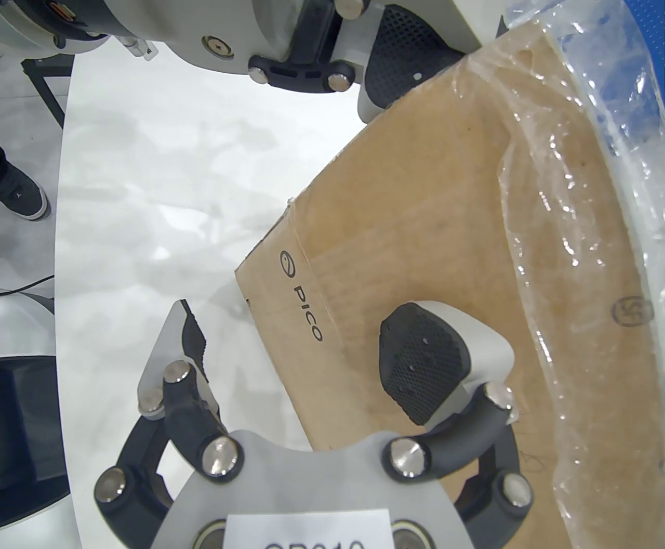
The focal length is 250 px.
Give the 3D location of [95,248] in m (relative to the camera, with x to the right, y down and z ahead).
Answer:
(-0.246, -0.030, 0.259)

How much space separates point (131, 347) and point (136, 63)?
0.355 m

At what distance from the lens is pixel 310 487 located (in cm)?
5.7

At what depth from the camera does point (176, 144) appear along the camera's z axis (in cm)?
30.5

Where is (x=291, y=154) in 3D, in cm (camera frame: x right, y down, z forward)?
(-5.2, -18.2, 37.1)

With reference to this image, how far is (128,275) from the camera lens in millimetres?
268

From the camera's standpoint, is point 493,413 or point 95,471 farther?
point 95,471

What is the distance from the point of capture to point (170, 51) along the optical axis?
314 mm

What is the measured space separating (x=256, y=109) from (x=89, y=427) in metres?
0.430

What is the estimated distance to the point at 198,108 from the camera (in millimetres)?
322

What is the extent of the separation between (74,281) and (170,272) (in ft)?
0.298

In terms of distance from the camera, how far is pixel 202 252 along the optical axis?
30.0cm

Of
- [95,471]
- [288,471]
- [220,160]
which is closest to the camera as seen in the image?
[288,471]

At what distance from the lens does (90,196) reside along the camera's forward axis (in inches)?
10.33

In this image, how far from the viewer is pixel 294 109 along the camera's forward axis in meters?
0.385

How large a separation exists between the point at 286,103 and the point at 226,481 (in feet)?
1.492

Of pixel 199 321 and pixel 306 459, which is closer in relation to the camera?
pixel 306 459

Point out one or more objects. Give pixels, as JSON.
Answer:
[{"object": "clear film", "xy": [572, 260]}]
